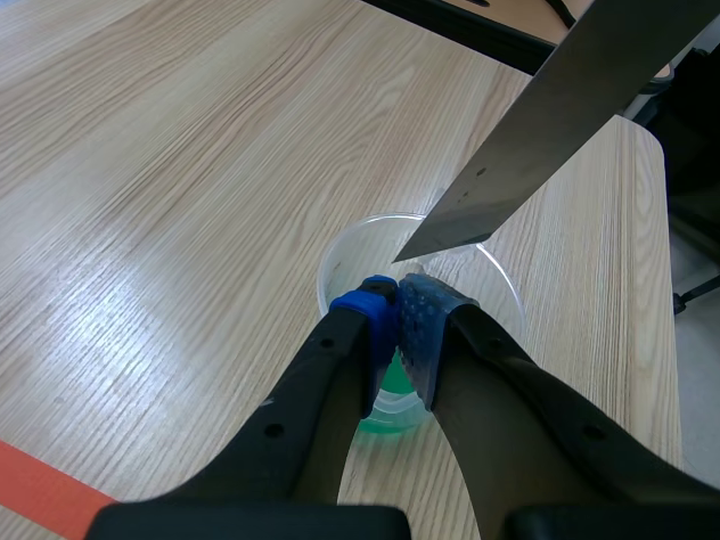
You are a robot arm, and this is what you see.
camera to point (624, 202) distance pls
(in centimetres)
40.7 centimetres.

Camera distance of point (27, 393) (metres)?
0.218 metres.

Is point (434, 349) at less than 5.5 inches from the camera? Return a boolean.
True

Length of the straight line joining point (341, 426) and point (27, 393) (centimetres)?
20.9 centimetres.

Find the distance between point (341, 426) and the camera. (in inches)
3.4 inches.

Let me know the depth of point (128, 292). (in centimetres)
25.9 centimetres.

